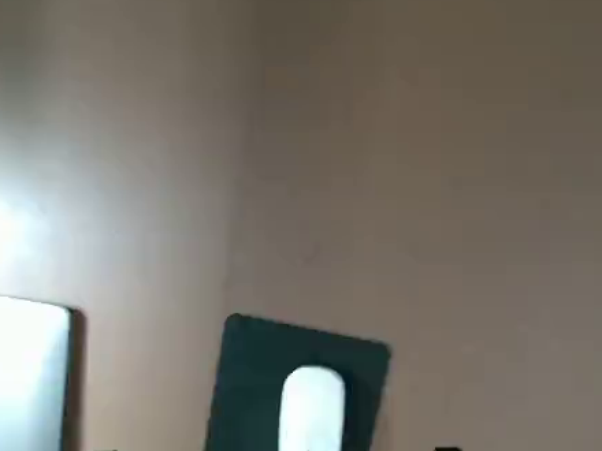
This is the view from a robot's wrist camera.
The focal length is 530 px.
Input: Report the point-to-point distance between the spot at [398, 161] and the spot at [133, 230]. [cm]
Output: 26.3 centimetres
Input: From where this photo was taken, how far away is the spot at [546, 275] (cm)?
Output: 48.3 centimetres
Input: camera to the spot at [398, 161] distance pls
[cm]
Output: 49.2 centimetres
Input: From where this photo was taken, how far away is the spot at [390, 175] (cm)?
Output: 49.3 centimetres
Input: Let me know the depth of the spot at [233, 159]. [cm]
Output: 50.7 centimetres
